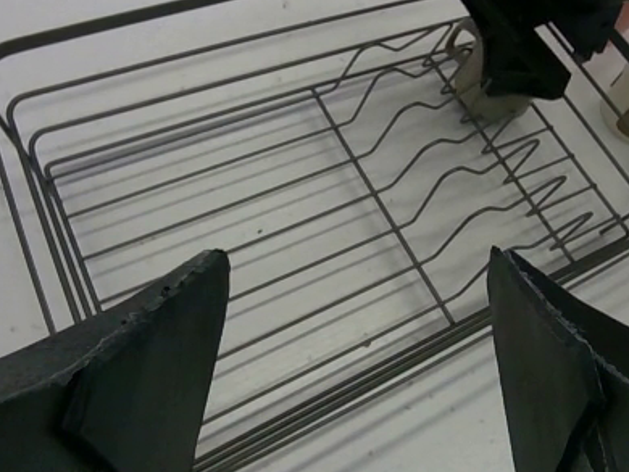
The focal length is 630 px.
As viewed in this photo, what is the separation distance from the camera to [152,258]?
423 mm

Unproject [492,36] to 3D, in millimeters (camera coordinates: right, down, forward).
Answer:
(115, -129, 389)

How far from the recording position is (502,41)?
0.386 metres

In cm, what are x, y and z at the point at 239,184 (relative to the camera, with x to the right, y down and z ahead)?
(-5.2, -3.7, 45.5)

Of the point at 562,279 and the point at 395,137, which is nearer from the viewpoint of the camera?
the point at 562,279

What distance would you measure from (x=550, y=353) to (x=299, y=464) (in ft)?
1.053

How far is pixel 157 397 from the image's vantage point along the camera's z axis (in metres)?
0.116

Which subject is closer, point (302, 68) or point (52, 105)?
point (52, 105)

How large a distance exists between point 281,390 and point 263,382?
0.039ft

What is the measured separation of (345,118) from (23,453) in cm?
43.4

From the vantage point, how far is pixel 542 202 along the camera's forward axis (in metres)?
0.484

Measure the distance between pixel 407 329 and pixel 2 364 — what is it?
351mm

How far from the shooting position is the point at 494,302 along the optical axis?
134mm

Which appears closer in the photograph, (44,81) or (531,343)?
(531,343)

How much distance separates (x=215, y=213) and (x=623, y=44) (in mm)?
319

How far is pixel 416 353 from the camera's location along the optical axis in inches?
15.02

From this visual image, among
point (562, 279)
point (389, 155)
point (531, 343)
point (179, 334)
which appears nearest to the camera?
point (531, 343)

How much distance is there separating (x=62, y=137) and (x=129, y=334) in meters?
0.385

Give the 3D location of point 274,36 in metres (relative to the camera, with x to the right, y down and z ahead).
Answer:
(-0.032, -0.166, 0.518)

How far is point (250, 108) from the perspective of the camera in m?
0.485

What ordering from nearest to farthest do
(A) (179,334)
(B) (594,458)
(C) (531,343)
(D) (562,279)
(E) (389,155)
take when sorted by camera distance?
(B) (594,458) → (C) (531,343) → (A) (179,334) → (D) (562,279) → (E) (389,155)

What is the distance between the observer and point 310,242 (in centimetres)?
44.3

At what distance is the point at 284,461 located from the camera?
1.251ft
